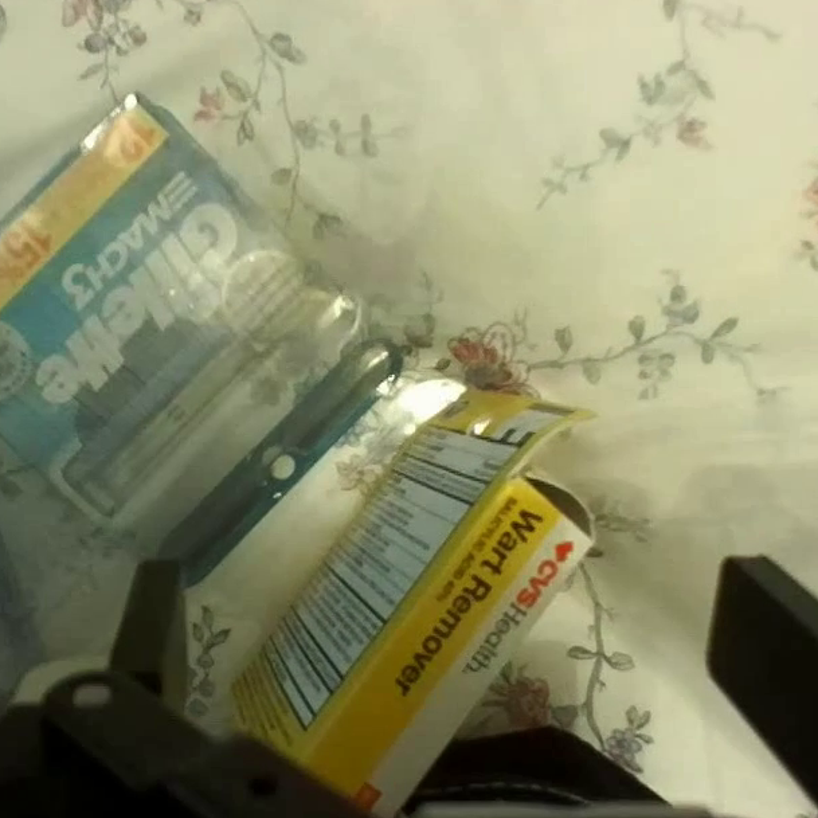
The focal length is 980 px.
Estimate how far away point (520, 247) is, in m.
0.288
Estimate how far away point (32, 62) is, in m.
0.296
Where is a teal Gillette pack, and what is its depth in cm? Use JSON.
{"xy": [136, 331], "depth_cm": 26.0}
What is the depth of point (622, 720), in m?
0.293
